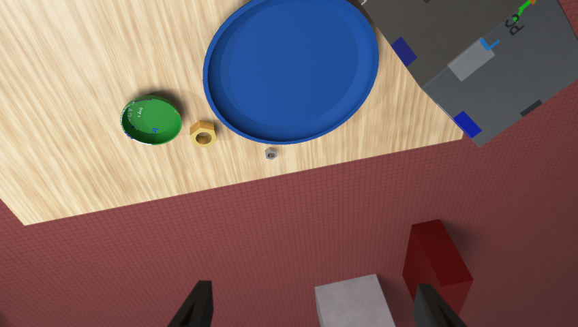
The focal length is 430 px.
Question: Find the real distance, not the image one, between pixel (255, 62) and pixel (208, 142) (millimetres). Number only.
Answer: 104

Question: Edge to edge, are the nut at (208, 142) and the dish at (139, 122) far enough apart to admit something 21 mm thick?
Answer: Nope.

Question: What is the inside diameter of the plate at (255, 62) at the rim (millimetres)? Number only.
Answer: 164

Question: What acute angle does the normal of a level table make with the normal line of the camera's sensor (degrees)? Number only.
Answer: 45

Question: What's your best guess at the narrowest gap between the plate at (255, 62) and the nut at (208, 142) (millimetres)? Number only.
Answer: 14

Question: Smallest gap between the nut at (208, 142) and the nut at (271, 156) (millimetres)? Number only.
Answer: 62

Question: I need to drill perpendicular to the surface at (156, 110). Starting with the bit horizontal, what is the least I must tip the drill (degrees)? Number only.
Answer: 90

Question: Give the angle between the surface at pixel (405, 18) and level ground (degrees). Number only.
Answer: 90

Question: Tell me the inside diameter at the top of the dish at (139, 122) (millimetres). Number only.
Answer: 55

